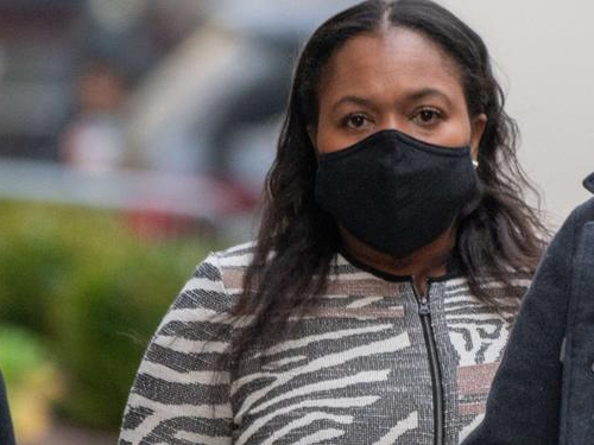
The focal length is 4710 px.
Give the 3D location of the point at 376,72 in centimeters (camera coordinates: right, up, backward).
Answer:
(14, 26, -825)

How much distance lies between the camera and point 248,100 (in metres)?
49.9

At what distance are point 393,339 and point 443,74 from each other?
0.48 m

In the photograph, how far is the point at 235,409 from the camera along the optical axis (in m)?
8.29

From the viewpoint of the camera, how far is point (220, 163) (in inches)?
1900

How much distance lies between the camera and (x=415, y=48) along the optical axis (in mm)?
8277

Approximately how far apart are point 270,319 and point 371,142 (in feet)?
1.22

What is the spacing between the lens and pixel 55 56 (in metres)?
58.8

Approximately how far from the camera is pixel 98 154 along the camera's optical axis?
5039cm

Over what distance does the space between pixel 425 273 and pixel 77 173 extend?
3915 cm

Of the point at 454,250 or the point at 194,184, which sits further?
the point at 194,184

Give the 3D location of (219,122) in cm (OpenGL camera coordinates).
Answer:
(-81, 104, -4933)

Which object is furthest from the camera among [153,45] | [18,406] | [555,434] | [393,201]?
[153,45]

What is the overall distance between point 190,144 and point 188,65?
489cm

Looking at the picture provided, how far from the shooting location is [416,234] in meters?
8.31

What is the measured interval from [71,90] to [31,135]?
1.34 m

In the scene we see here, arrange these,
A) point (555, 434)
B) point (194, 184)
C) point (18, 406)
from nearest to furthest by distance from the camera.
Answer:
point (555, 434) → point (18, 406) → point (194, 184)

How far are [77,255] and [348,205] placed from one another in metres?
13.0

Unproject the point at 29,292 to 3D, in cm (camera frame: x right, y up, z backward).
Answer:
(-122, -32, -2150)

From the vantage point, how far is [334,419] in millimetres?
8005

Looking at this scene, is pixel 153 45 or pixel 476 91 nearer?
pixel 476 91

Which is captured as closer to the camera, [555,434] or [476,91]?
[555,434]

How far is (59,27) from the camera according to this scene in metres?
59.8
